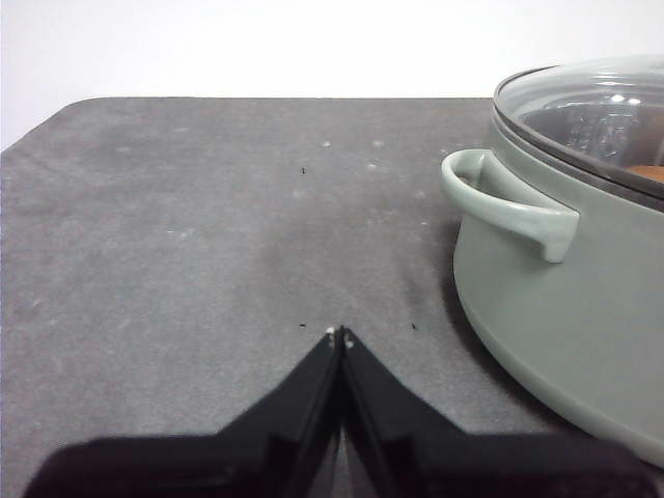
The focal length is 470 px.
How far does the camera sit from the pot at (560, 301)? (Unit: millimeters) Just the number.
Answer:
207
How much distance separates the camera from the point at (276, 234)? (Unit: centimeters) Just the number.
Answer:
39.7
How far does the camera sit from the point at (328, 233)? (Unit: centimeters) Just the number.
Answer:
40.0
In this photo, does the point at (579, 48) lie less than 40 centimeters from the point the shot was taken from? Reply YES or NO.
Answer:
NO
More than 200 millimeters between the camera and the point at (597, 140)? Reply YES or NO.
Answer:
YES
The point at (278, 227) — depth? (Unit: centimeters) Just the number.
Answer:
40.7
